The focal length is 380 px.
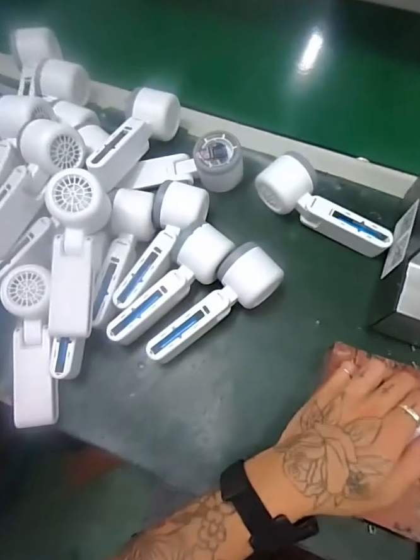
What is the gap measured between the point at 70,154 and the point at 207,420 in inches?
12.87

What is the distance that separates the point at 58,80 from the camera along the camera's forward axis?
0.510 m

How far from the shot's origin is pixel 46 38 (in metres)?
0.532

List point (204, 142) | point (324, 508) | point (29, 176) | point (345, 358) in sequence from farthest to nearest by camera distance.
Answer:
point (204, 142), point (29, 176), point (345, 358), point (324, 508)

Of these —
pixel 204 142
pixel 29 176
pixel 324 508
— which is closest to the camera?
pixel 324 508

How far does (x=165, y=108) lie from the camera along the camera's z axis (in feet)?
1.563

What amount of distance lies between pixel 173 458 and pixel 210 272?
197 mm

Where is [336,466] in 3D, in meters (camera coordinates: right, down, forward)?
(0.100, 0.147, 0.304)

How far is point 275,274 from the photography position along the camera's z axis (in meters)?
0.412

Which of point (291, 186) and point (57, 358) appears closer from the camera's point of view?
point (57, 358)

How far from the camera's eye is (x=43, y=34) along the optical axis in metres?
0.531

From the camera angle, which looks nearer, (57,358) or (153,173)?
(57,358)

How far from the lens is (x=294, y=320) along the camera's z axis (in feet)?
1.436

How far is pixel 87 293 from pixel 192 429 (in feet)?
0.588

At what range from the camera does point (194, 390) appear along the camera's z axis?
1.378 feet

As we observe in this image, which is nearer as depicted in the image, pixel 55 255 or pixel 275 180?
pixel 55 255

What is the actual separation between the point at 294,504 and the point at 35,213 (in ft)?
1.271

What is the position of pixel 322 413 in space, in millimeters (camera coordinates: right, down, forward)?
(98, 116, 333)

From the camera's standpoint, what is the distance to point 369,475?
29.6cm

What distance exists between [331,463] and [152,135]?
410 millimetres

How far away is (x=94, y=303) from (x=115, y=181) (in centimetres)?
14.8

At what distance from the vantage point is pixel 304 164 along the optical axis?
1.448 feet

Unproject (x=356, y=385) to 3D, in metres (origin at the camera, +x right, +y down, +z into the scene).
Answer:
(0.128, 0.092, 0.337)
